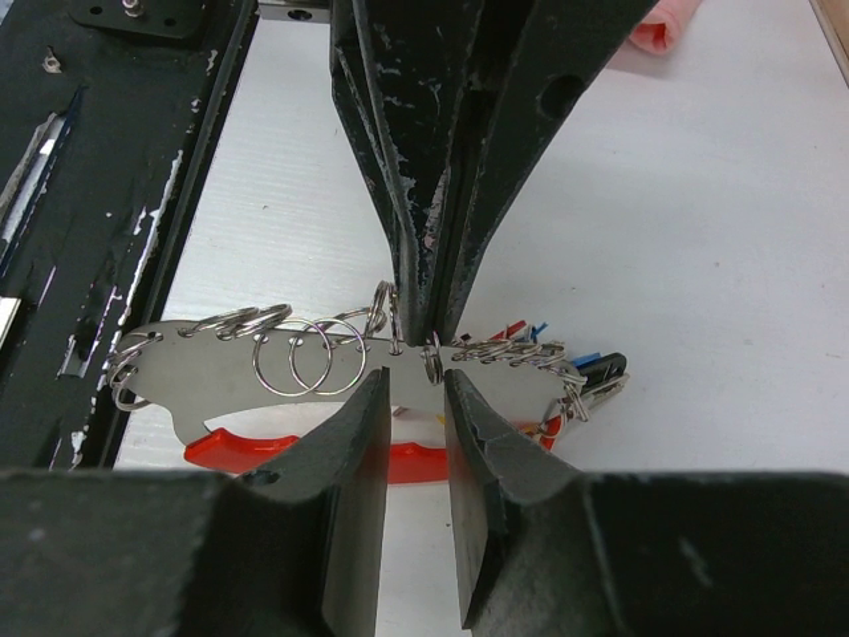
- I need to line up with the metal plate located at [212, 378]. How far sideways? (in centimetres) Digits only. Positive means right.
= -6.1
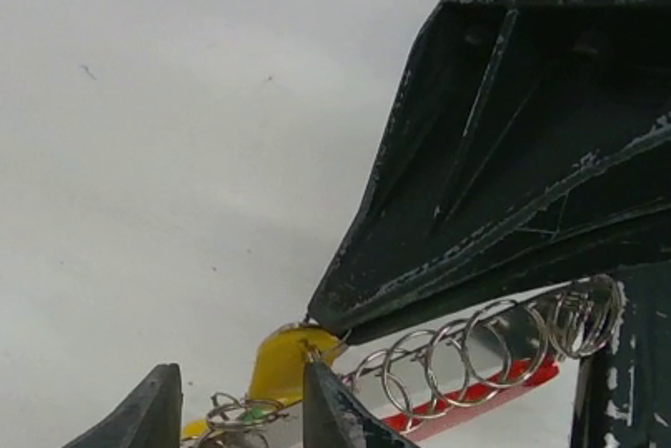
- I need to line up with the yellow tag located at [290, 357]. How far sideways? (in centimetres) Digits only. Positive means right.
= 1.3
